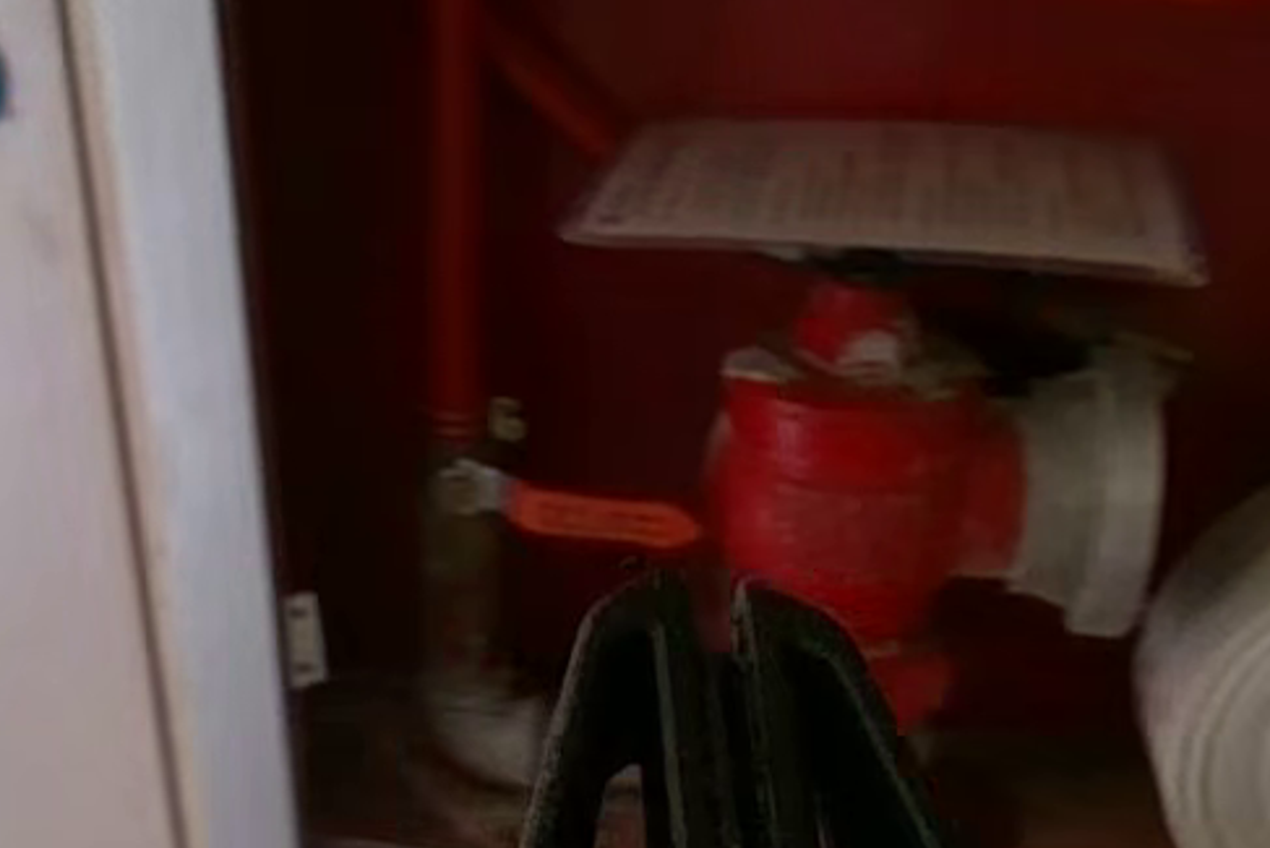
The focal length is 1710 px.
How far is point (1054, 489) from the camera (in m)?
0.61
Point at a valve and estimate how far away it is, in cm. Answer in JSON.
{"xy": [851, 491], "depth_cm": 60.9}
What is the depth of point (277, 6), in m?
0.62
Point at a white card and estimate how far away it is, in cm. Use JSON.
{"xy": [887, 196], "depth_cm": 56.5}
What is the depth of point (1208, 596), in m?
0.64
